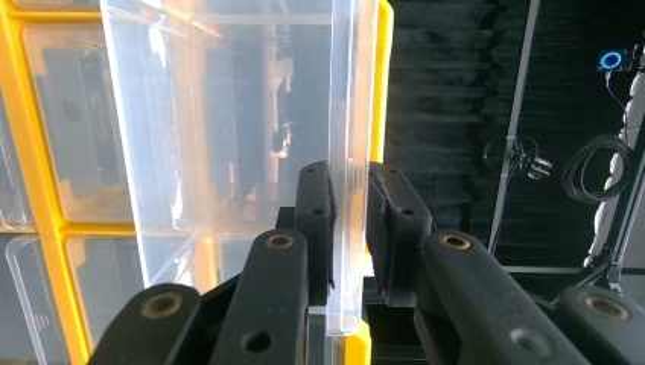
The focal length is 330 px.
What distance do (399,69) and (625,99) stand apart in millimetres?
1317

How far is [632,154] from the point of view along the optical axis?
1162 millimetres

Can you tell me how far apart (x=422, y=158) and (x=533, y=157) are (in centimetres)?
63.9

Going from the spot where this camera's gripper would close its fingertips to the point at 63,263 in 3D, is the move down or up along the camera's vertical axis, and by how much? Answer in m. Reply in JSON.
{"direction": "down", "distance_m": 0.045}

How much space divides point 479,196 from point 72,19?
2205 mm

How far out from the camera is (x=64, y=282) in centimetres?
21.1

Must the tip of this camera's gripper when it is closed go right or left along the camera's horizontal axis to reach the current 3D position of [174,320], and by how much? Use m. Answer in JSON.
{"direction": "left", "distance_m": 0.033}

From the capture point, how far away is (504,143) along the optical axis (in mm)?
1972

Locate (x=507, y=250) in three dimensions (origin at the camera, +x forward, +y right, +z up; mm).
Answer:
(2152, 1213, -445)

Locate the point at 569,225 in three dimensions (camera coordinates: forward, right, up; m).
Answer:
(2.093, 1.581, -0.279)

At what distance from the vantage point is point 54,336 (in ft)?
0.73

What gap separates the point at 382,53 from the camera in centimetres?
16.4

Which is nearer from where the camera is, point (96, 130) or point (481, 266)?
point (481, 266)

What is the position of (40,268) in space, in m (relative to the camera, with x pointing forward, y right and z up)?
(0.208, -0.179, -0.055)

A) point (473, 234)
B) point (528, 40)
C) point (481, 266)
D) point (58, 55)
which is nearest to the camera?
point (481, 266)

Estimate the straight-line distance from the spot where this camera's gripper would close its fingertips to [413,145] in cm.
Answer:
201.9

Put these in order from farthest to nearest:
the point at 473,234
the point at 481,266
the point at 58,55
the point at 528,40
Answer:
the point at 473,234
the point at 528,40
the point at 58,55
the point at 481,266

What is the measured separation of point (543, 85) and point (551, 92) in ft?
0.19

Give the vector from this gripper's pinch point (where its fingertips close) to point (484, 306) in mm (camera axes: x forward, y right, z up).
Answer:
(-58, 18, -14)

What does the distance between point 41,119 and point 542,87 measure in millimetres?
2281

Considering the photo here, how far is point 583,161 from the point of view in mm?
1159

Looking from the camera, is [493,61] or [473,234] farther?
[473,234]

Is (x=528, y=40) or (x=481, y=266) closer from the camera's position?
(x=481, y=266)

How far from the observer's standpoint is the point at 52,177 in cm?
19.6

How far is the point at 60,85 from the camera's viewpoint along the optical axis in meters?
0.18

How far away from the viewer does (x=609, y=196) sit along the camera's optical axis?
121.6 centimetres

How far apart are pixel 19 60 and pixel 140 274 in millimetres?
140
